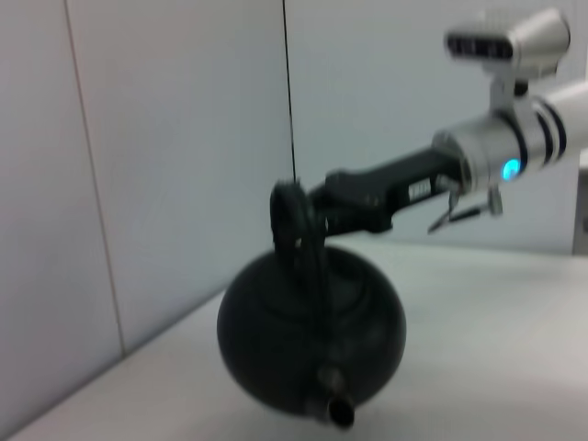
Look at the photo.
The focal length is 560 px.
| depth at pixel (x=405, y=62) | 0.760 metres |
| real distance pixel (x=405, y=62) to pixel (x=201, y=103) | 0.293 metres |
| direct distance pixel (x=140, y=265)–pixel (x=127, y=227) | 0.045 metres |
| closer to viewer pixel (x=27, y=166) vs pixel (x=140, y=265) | pixel (x=27, y=166) |
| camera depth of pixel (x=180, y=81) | 0.609 metres |
